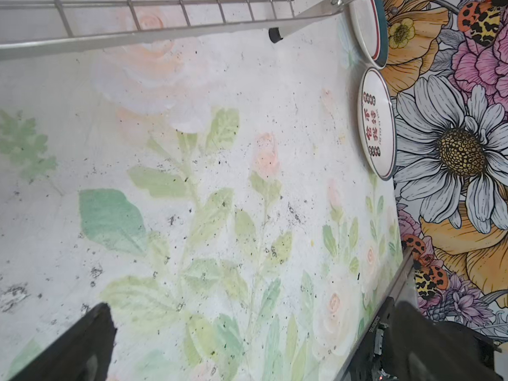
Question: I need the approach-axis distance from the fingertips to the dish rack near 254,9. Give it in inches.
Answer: 10.8

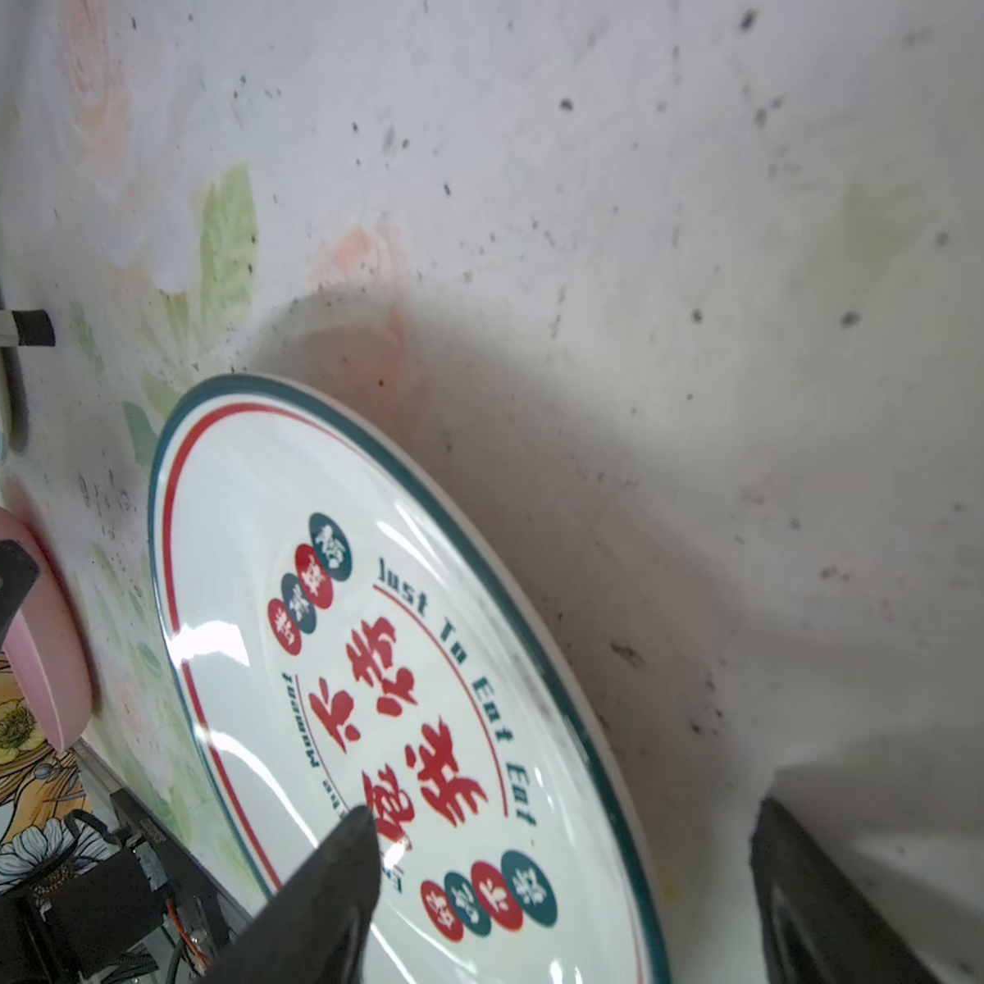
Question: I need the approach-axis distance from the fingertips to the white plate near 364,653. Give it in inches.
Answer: 1.9

